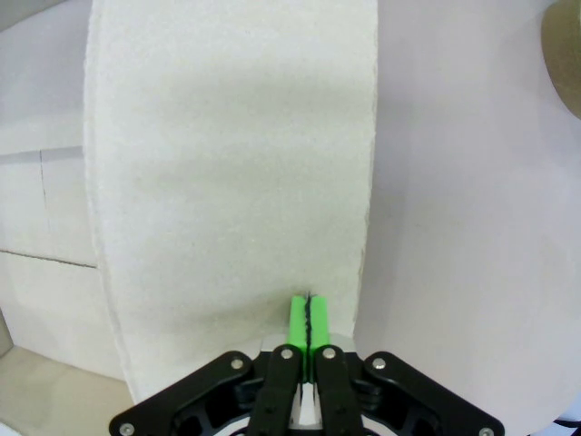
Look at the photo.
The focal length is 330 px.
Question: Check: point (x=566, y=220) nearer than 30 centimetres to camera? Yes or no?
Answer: Yes.

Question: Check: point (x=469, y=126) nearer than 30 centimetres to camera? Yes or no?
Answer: Yes.

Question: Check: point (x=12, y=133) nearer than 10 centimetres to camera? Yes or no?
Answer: No.

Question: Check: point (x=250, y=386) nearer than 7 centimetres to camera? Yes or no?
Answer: No.

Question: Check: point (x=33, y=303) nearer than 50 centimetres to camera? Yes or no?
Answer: Yes.

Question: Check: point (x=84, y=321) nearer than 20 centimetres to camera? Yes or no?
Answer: No.

